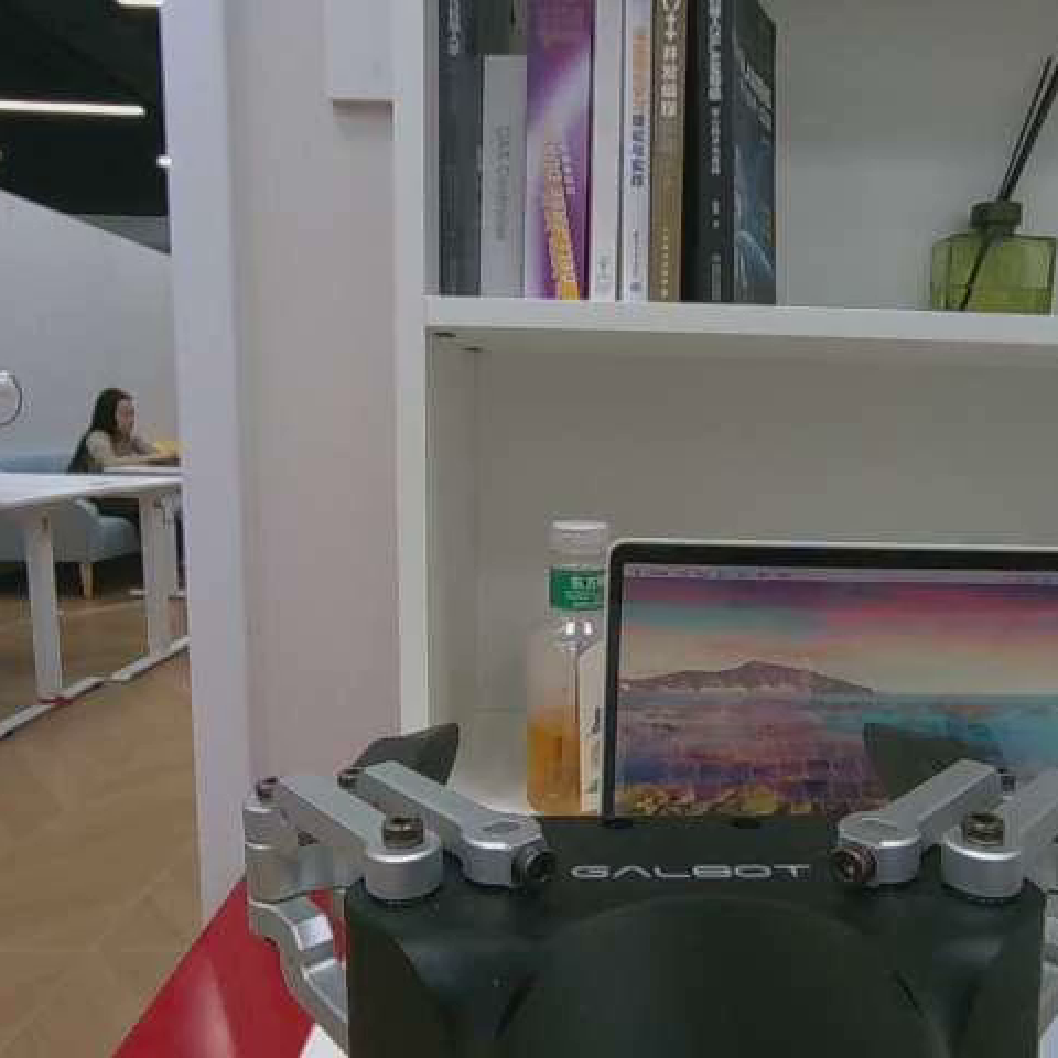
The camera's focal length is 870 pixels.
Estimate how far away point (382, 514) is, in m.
0.781
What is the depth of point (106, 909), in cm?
176.0
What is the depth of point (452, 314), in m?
0.519
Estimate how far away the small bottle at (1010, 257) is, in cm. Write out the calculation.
Physical span ≈ 9.7 cm
Edge pixels: (934, 254), (1055, 259)
Span in the image = sqrt((1055 - 934)^2 + (259 - 254)^2) = 121 px
Distance from the camera = focal length * physical span / span in the image = 870 * 9.7 / 121 = 69.7 cm
